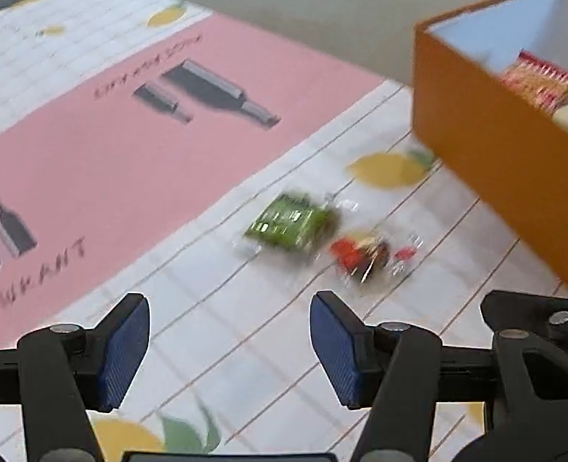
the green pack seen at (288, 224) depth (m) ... 0.41
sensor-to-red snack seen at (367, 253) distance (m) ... 0.39
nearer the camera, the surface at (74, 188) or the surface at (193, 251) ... surface at (193, 251)
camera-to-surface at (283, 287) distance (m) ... 0.41
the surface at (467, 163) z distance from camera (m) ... 0.44
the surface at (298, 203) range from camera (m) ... 0.43
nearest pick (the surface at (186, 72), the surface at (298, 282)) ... surface at (298, 282)
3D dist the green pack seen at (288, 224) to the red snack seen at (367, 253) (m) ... 0.06
